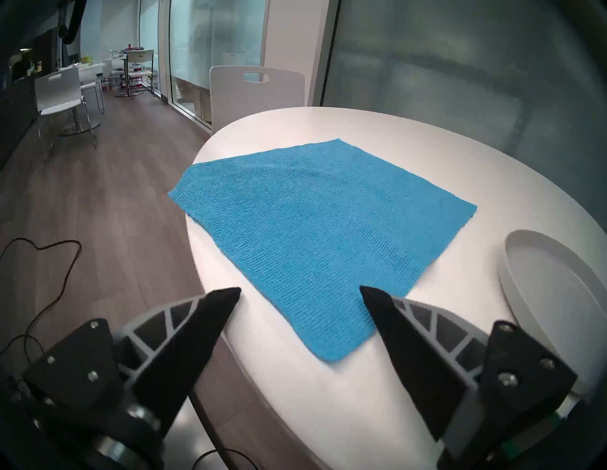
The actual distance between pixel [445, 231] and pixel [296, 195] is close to 147 millimeters.
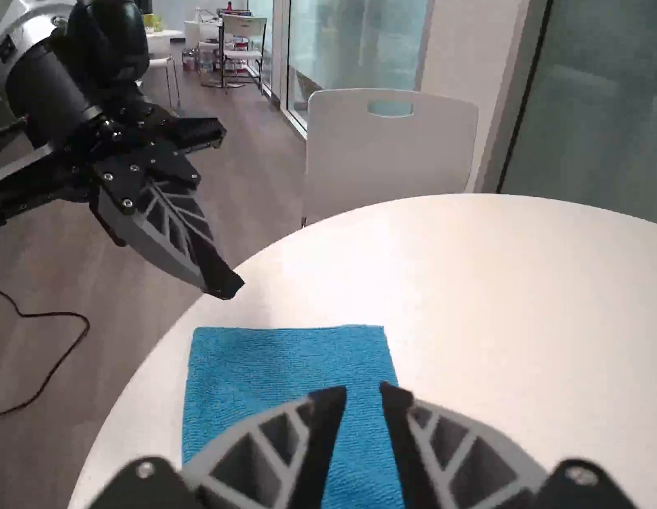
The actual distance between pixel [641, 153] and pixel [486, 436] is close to 1007 millimeters.
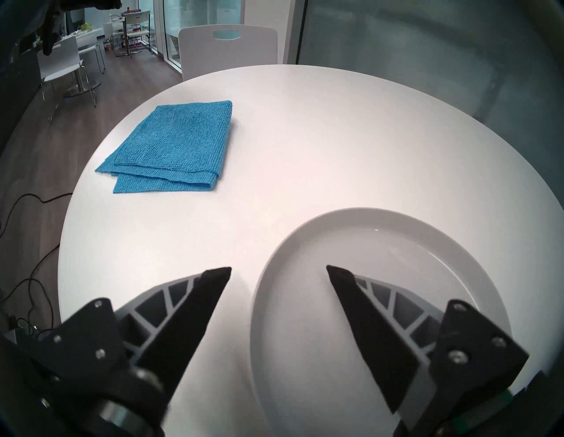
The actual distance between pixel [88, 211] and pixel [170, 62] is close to 3957 millimeters.
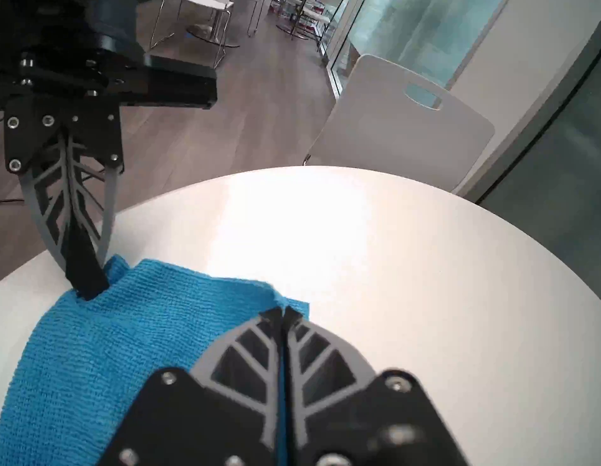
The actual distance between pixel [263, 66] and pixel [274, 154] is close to 1593 millimeters.
